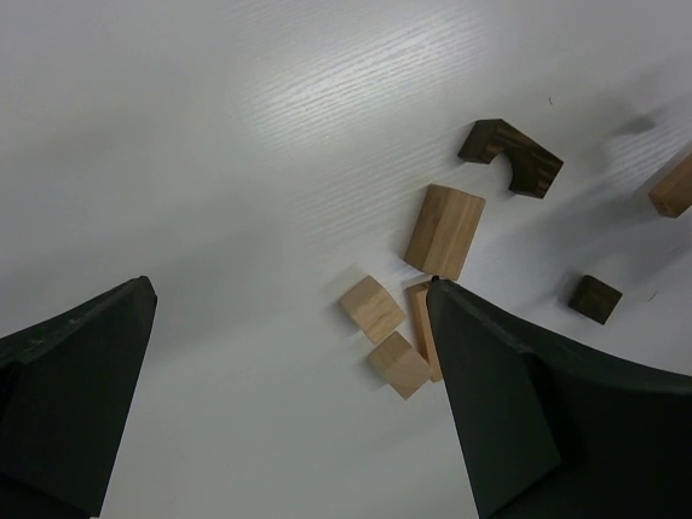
If the light tan block at (370,306) were pushed directly away from the dark brown wooden block at (537,167), would it move to the right or left in the image?
left
After a horizontal flip of the image, would the dark brown wooden block at (537,167) sit on the left side of the light tan block at (370,306)?
yes
